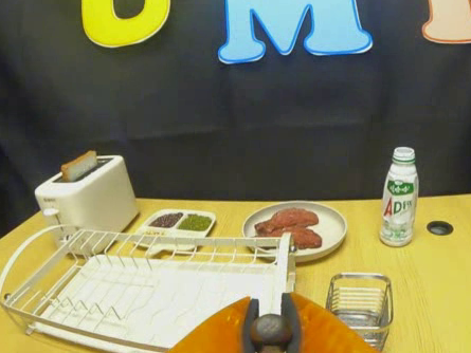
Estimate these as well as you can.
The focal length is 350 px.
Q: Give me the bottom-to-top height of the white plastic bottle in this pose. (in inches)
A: Around 7.7 inches.
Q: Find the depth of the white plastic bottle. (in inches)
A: Around 21.6 inches.
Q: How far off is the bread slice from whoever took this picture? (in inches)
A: Around 24.5 inches.
